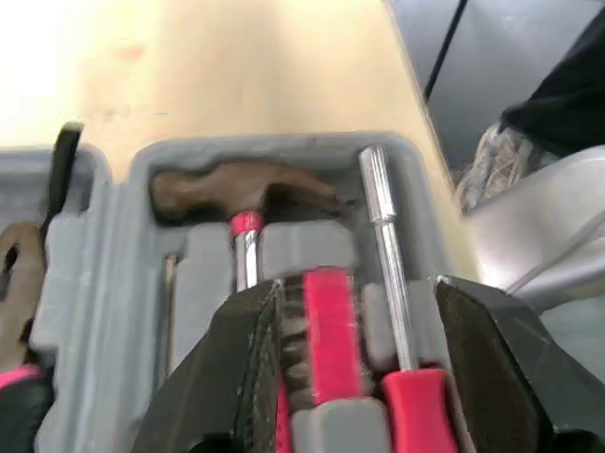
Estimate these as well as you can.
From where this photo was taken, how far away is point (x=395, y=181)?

Looks like 18.5 cm.

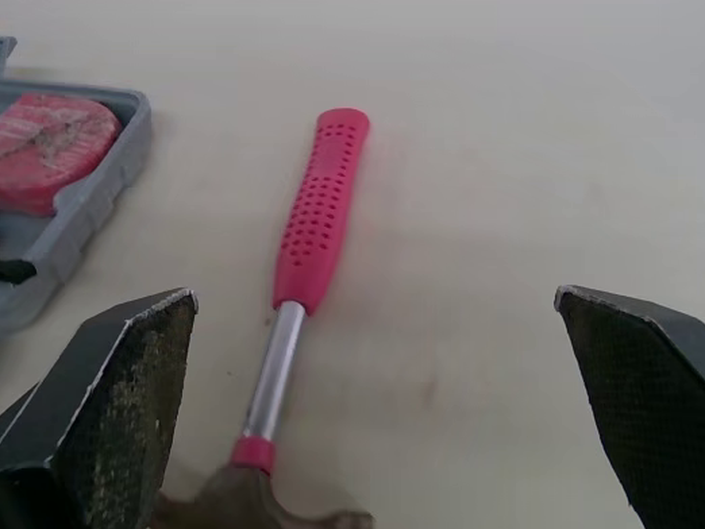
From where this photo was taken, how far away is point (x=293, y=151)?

Looks like 23.0 cm.

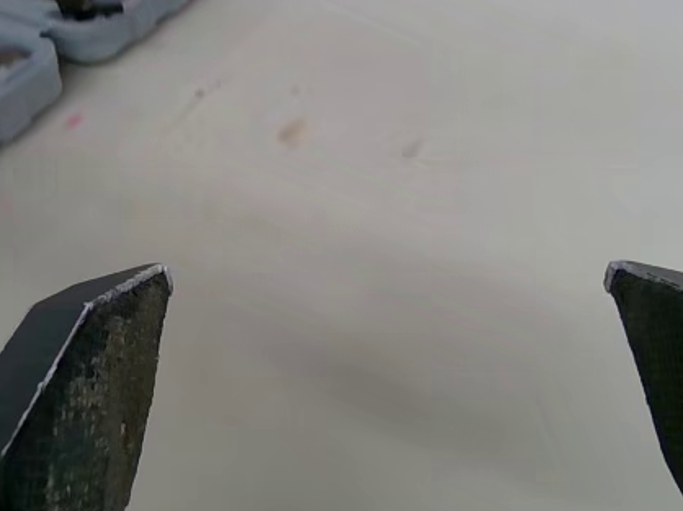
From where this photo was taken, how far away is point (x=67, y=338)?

Looks like 6.7 cm.

